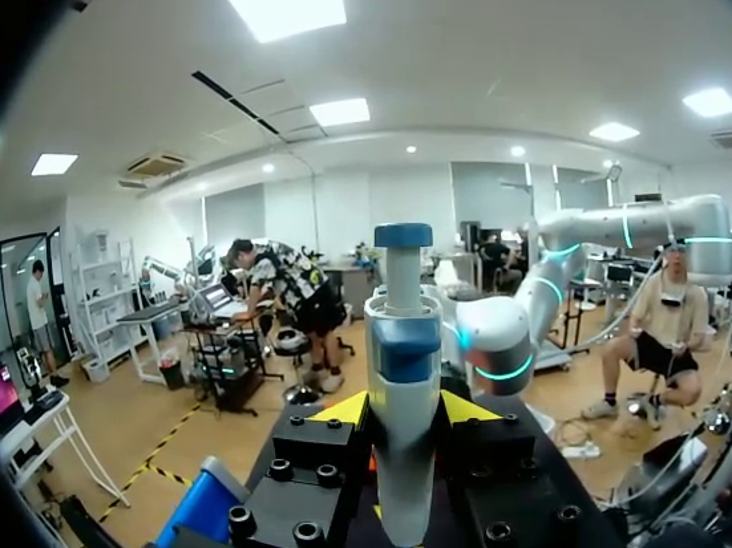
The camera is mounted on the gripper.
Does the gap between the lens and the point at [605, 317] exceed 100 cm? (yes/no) yes
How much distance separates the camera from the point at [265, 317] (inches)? 83.8 in
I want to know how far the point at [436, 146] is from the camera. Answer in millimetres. 3991 mm
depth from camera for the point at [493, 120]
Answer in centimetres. 304.3 cm
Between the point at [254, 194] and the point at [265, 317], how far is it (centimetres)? 411.7 cm
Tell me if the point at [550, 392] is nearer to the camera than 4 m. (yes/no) yes
